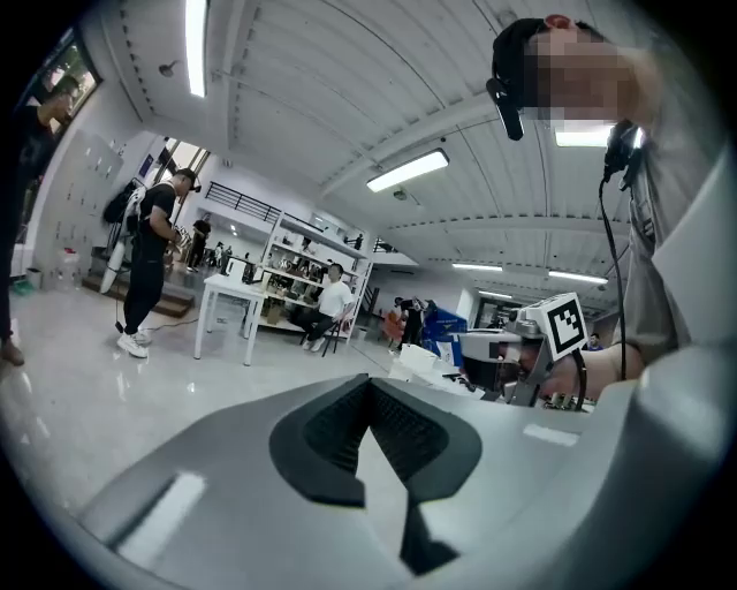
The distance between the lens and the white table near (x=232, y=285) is 1.5 metres.
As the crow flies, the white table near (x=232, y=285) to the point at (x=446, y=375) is 2.5 metres.
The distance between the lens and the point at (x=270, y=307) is 2.7 metres.
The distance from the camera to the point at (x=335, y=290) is 2.6 metres.
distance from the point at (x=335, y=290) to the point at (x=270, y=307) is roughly 1.2 metres
